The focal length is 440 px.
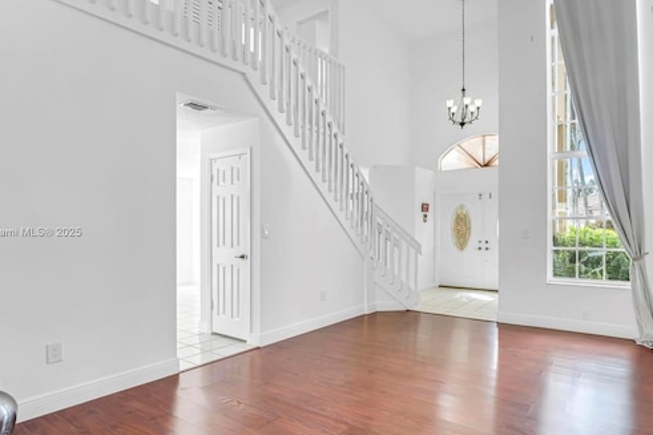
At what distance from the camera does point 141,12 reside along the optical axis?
137 inches

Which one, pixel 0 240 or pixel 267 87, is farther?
pixel 267 87

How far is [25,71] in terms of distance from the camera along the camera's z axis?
288cm

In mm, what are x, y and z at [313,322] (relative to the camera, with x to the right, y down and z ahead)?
(-154, 1235, 5156)

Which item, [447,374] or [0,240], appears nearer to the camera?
[0,240]

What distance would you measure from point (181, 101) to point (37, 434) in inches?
106

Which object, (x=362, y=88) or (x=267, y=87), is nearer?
(x=267, y=87)

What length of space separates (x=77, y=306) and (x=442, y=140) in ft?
23.4

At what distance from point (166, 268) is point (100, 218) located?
2.16ft

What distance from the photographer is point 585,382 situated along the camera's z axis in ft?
11.1

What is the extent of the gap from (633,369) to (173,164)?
14.0ft

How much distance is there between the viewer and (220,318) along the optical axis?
16.2ft

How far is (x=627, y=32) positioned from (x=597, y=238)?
7.22 ft

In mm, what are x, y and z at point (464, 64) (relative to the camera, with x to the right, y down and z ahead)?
(2608, -2872, 8377)

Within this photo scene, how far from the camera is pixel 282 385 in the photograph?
3.40 metres

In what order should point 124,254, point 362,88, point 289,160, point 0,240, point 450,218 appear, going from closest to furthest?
point 0,240, point 124,254, point 289,160, point 362,88, point 450,218

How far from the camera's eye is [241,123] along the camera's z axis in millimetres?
4664

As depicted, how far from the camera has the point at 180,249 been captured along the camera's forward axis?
32.4ft

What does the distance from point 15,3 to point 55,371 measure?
2351 millimetres

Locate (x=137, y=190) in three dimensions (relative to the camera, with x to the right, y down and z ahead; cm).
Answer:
(-145, -20, 344)

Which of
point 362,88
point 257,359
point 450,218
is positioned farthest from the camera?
point 450,218

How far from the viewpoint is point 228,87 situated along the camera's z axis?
13.7 feet

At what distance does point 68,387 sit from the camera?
2.98 m
